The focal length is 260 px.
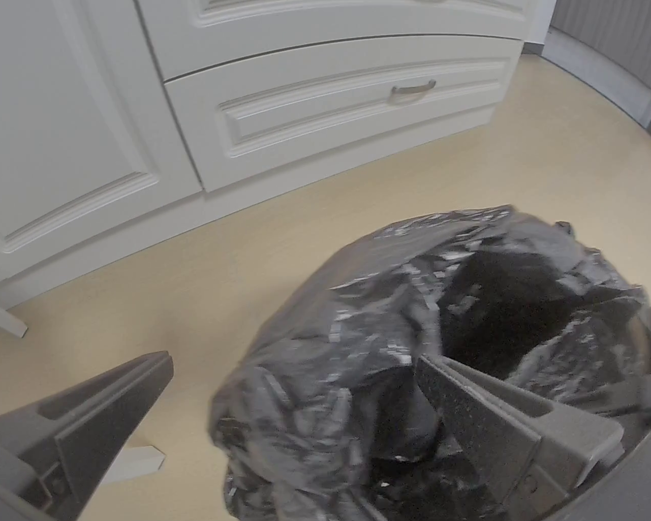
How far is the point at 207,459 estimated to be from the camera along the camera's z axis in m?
0.26

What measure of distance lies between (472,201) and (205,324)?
53.5 cm

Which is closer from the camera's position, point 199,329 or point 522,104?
point 199,329

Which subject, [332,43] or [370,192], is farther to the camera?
[370,192]

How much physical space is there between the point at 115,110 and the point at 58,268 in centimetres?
32.1

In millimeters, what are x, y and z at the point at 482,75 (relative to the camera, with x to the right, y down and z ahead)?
(373, -405, 468)

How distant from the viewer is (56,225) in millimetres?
265

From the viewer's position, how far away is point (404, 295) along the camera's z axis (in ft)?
0.38

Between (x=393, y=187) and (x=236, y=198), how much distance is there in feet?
0.99

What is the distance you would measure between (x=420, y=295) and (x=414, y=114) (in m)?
0.49

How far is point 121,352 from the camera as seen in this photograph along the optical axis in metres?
0.32

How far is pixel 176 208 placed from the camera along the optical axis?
374 millimetres

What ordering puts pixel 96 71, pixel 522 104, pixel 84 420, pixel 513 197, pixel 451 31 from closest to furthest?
1. pixel 84 420
2. pixel 96 71
3. pixel 451 31
4. pixel 513 197
5. pixel 522 104

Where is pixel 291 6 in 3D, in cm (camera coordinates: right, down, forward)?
(-3.0, -29.0, 21.7)

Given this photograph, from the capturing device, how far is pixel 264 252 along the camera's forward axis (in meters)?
0.42

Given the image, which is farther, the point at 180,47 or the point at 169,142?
the point at 169,142

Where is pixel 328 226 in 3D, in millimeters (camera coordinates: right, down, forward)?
(6, -58, 450)

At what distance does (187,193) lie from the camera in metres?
0.36

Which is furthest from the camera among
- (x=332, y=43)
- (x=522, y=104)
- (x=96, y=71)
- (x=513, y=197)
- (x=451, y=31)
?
(x=522, y=104)

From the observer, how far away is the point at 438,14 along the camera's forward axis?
300mm

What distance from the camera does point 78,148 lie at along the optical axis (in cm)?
21.2

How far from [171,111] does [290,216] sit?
0.856 feet

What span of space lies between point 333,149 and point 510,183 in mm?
429
